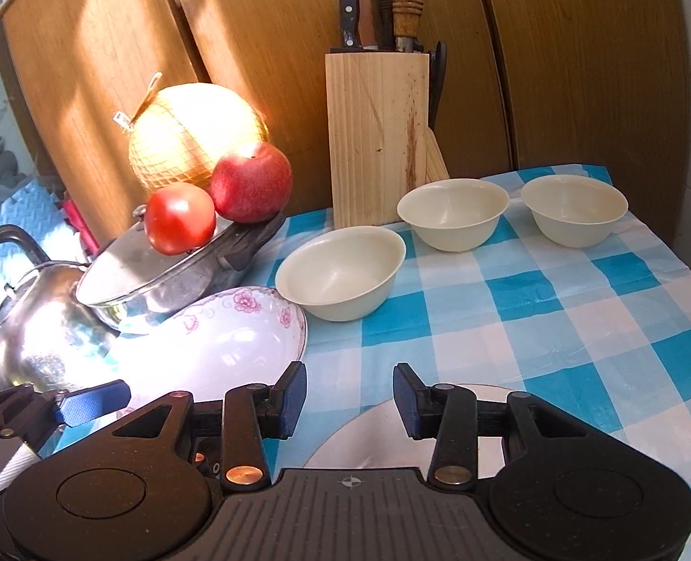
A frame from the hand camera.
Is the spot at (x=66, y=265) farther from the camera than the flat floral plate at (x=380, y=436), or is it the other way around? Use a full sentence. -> Seen from the camera, of the spot at (x=66, y=265) and the flat floral plate at (x=380, y=436) the further one is the spot at (x=66, y=265).
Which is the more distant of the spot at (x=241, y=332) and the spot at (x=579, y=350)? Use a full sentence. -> Between the spot at (x=579, y=350) and the spot at (x=241, y=332), the one that lies farther from the camera is the spot at (x=241, y=332).
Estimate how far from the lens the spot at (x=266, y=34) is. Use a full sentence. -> The spot at (x=266, y=34) sits 364mm from the camera.
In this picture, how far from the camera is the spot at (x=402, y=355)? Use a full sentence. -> The spot at (x=402, y=355) has a depth from the camera of 261mm.
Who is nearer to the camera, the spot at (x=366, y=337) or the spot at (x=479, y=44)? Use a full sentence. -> Between the spot at (x=479, y=44) and the spot at (x=366, y=337), the nearer to the camera turns out to be the spot at (x=366, y=337).
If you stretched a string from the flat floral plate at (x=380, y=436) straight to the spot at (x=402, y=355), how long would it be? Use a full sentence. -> Between the flat floral plate at (x=380, y=436) and the spot at (x=402, y=355), the distance is 79mm.
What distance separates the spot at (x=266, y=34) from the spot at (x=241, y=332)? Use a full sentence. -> distance from the spot at (x=266, y=34) to the spot at (x=241, y=332) is roughly 365mm
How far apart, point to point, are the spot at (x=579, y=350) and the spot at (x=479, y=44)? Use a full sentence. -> The direct distance between the spot at (x=579, y=350) and the spot at (x=479, y=44) works out to 383mm.
